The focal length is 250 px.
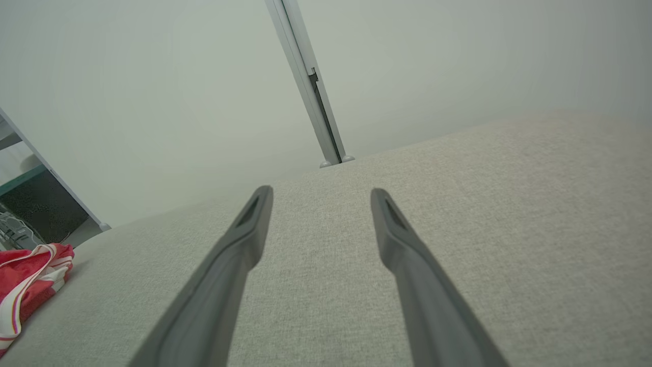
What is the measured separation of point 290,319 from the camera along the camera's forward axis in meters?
0.20

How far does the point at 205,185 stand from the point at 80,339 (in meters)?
0.61

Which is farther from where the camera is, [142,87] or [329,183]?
[142,87]

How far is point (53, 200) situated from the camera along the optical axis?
5.477 feet

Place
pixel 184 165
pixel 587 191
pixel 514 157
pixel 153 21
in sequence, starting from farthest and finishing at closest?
1. pixel 184 165
2. pixel 153 21
3. pixel 514 157
4. pixel 587 191

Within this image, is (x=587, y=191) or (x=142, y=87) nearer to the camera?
(x=587, y=191)

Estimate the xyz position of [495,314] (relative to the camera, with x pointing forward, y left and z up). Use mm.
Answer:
(160, -113, -89)

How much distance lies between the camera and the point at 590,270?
162 millimetres

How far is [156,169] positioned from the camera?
2.703 ft

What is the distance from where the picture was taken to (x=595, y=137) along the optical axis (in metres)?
0.28

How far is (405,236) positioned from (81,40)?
971mm

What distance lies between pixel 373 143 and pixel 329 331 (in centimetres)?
57.9

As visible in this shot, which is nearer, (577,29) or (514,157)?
(514,157)

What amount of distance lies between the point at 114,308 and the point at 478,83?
0.80 metres

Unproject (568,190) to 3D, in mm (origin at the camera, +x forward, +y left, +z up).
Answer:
(223, -227, -10)

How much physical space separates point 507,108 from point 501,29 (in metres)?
0.19

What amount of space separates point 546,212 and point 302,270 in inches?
8.87

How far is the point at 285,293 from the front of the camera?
0.23 metres

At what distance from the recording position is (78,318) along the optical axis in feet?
0.97

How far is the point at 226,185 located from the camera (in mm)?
822

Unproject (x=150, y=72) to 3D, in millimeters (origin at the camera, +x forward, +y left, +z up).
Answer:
(665, 477, 296)

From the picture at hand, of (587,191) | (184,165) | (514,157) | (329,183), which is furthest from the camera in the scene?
(184,165)

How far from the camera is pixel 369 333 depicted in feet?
0.58
